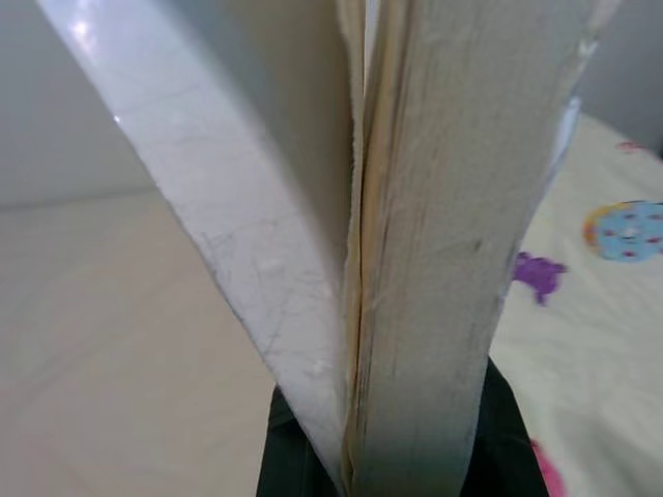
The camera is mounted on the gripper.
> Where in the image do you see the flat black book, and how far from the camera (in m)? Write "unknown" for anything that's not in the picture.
unknown
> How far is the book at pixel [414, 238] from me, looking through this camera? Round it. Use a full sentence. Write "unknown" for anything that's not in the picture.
From the lens, the book at pixel [414, 238] is about 0.05 meters away.
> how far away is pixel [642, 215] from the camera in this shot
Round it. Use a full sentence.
The depth of pixel [642, 215] is 0.64 meters.
